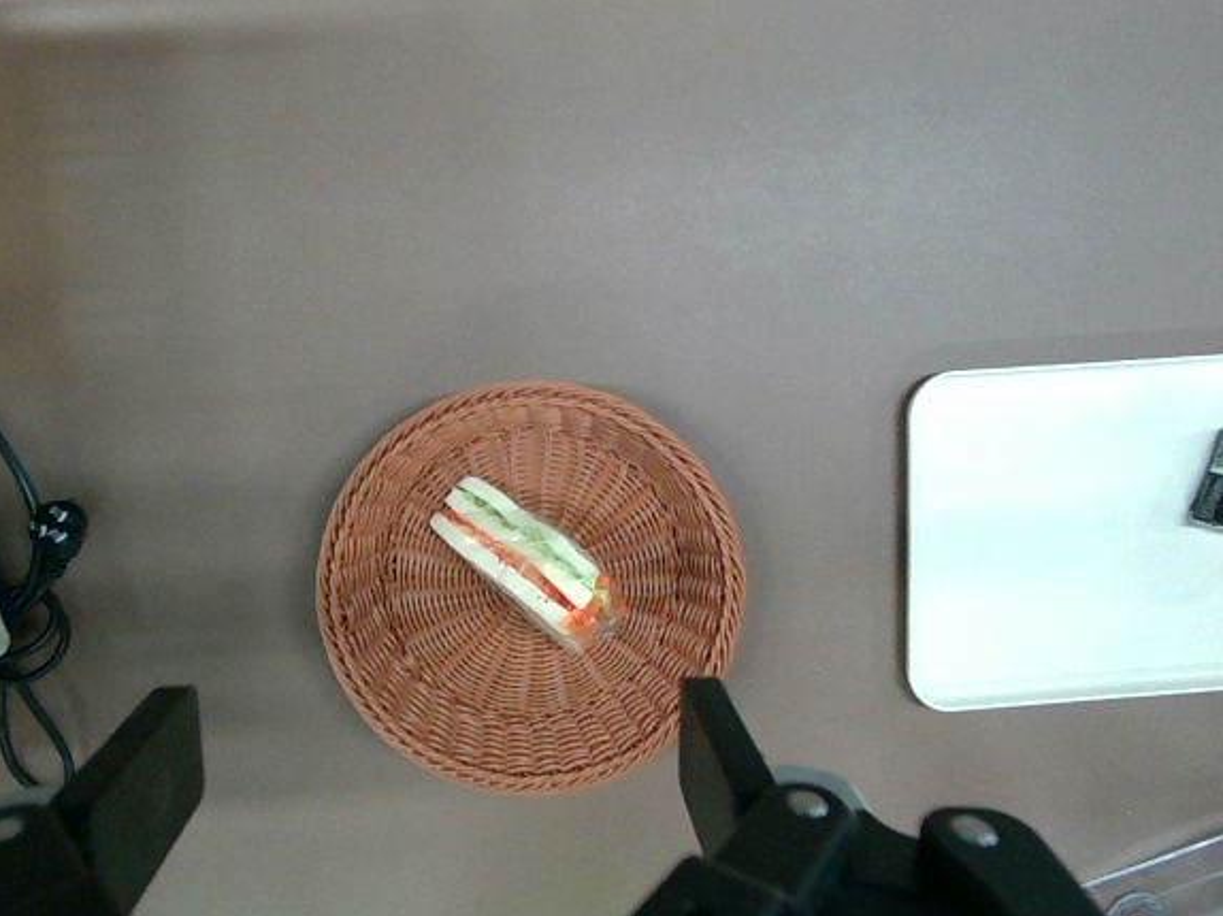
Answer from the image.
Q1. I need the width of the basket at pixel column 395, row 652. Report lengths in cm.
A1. It measures about 29.4 cm.

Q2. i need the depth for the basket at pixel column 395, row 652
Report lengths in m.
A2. 0.605 m.

